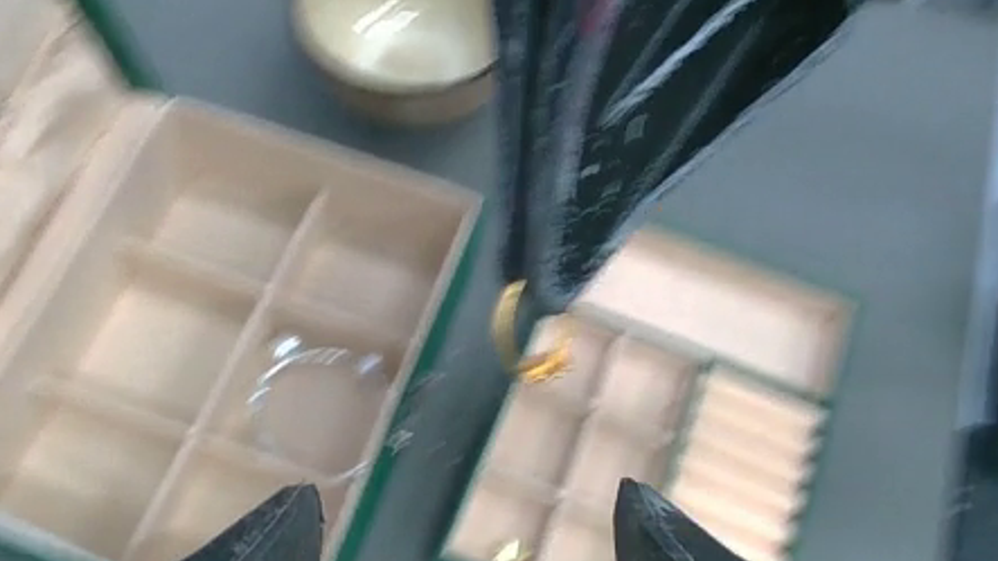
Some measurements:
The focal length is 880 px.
Question: For someone facing the lens head-on, which arm, right or left, could reach the tan tray seen at (x=694, y=393) without crossing their body? Format: JSON
Answer: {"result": "left"}

Question: Is there more horizontal room between the tan tray seen at (x=694, y=393) and the left edge of the photo than between it and the right edge? Format: JSON
Answer: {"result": "yes"}

